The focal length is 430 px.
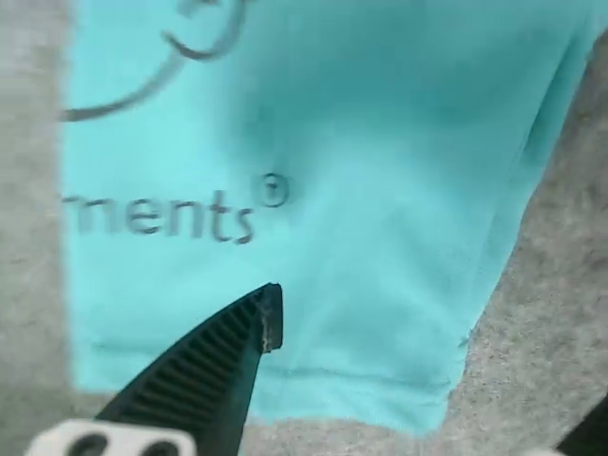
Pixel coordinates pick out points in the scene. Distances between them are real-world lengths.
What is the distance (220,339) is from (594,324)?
146 mm

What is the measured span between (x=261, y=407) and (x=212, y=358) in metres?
0.11

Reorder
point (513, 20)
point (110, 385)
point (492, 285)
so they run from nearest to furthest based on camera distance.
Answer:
point (513, 20), point (492, 285), point (110, 385)

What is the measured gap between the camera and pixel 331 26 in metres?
0.14

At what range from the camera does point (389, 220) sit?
0.15 m

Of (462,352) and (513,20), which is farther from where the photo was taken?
(462,352)

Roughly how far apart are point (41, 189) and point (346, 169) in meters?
0.12

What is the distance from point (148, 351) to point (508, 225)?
0.510ft

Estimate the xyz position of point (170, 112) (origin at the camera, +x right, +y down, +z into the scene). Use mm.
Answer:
(-50, -41, 151)

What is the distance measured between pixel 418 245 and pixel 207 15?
10.6 centimetres

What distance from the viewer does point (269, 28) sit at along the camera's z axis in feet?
0.46

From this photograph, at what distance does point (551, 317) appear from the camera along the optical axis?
0.549 feet

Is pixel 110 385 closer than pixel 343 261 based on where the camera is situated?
No

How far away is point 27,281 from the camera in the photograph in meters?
0.18

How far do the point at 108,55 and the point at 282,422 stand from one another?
166 millimetres

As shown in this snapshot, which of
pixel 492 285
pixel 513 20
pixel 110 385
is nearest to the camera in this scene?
pixel 513 20

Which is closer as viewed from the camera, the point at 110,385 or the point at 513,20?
the point at 513,20

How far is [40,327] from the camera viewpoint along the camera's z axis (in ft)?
0.62

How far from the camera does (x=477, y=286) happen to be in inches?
6.48

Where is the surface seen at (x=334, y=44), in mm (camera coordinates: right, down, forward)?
(7, -60, 139)

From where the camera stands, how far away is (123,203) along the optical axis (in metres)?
0.16

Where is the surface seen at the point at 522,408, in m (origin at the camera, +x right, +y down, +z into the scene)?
(0.090, 0.077, 0.184)

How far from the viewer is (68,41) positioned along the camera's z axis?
5.74 inches
